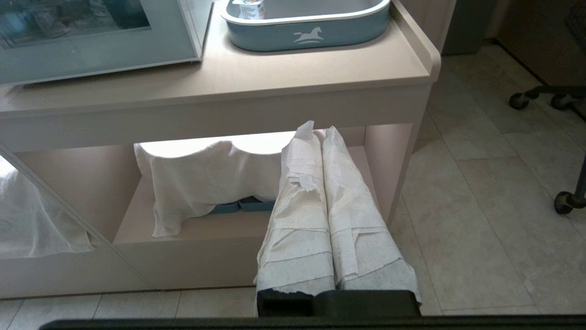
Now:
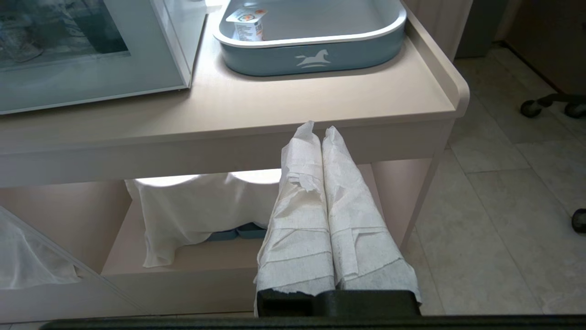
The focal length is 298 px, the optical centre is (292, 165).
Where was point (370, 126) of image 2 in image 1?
[356, 90]
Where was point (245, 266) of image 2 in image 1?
[247, 236]
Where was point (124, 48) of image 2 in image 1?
[146, 24]
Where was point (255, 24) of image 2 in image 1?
[258, 7]
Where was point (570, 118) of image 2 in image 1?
[556, 110]
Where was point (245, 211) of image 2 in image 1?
[247, 183]
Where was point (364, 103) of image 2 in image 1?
[352, 71]
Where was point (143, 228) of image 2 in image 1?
[151, 203]
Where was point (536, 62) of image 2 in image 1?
[525, 58]
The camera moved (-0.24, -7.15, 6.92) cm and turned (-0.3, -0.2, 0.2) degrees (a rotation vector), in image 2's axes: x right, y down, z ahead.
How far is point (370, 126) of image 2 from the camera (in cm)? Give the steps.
In image 1: (356, 90)
Lens distortion: small
Corrected for the turn = (356, 90) rotated by (0.3, 0.2, -0.2) degrees = (357, 88)
Disparity in y = 88 - 126 = -38 px
Pixels from centre = 88 - 165 = -77 px
Depth = (focal length × move down - pixels from centre × move ahead) / disparity = (298 × (-7.15) - (-77) × 6.92) / (-38) = (-2130.7 - (-532.84)) / (-38) = -1597.86 / (-38) = 42.0 cm
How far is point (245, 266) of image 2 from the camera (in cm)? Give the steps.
In image 1: (247, 236)
Lens distortion: small
Corrected for the turn = (247, 236) rotated by (0.3, 0.2, -0.2) degrees = (248, 234)
Disparity in y = 234 - 266 = -32 px
Pixels from centre = 234 - 165 = 69 px
Depth = (focal length × move down - pixels from centre × move ahead) / disparity = (298 × (-7.15) - 69 × 6.92) / (-32) = (-2130.7 - 477.48) / (-32) = -2608.18 / (-32) = 81.5 cm
